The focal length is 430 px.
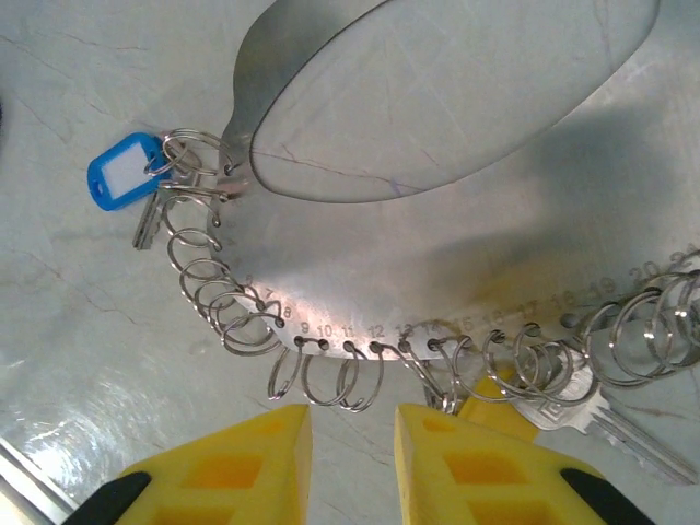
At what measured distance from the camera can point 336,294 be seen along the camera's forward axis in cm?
14.5

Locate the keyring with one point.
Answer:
(435, 345)

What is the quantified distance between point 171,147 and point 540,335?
14.0 cm

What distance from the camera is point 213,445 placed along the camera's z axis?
0.07 m

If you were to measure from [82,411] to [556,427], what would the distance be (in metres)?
0.23

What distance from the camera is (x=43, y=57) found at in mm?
175

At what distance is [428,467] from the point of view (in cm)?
6.4

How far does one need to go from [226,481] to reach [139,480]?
0.54 inches

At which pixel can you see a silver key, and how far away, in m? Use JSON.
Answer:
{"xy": [596, 413], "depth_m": 0.121}

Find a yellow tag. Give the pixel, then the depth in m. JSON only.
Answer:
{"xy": [494, 403], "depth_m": 0.127}

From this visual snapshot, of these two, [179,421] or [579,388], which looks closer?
[579,388]

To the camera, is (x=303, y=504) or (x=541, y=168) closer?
(x=303, y=504)

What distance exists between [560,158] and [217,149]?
10.9cm

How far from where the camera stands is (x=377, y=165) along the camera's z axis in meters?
0.13

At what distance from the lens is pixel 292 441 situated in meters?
0.07

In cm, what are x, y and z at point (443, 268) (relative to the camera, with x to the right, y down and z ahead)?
(2.9, 0.1, 12.7)

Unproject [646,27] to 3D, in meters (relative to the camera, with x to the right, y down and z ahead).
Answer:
(0.067, -0.052, 0.095)

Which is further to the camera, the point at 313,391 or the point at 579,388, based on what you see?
the point at 313,391

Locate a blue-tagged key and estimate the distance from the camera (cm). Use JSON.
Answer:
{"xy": [125, 172], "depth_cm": 16.9}

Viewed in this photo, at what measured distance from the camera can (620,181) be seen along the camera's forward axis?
0.339ft

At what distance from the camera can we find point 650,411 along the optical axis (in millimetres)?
115
